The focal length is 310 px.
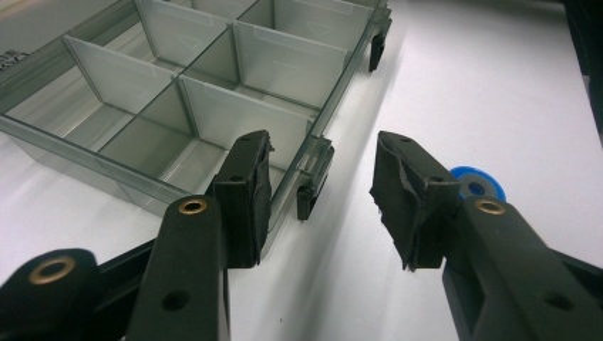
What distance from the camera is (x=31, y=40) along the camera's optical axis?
20.8 centimetres

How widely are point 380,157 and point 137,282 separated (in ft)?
0.22

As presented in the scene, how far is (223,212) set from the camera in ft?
0.22

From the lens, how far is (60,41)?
14.4 cm

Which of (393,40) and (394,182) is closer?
(394,182)

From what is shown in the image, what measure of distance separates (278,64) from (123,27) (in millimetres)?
90

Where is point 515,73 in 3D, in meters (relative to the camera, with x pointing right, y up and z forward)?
(0.155, 0.071, 0.221)

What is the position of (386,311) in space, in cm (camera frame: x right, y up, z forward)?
(3.3, -5.6, 12.1)

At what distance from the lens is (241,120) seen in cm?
13.9

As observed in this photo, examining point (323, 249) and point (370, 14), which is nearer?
point (323, 249)

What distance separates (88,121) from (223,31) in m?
0.09

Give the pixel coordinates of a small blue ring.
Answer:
(477, 186)

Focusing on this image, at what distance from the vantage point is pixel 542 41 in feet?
0.82

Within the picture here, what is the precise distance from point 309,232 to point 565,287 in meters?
0.10

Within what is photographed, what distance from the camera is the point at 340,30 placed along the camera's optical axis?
0.19m

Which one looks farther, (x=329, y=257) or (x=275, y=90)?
(x=275, y=90)

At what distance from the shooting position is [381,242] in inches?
5.45

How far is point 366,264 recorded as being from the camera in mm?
132
